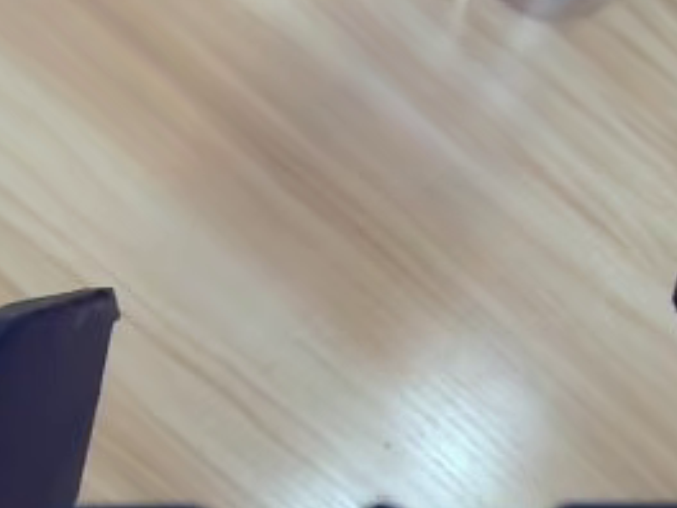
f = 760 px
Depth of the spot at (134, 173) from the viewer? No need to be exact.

The depth is 0.31 metres.

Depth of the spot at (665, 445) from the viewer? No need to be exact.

The depth is 0.30 metres.

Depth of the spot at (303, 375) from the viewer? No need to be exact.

The depth is 0.31 metres.

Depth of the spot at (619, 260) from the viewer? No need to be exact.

The depth is 0.30 metres.

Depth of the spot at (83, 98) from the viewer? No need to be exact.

The depth is 0.31 metres.

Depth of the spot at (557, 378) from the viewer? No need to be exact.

The depth is 0.30 metres.

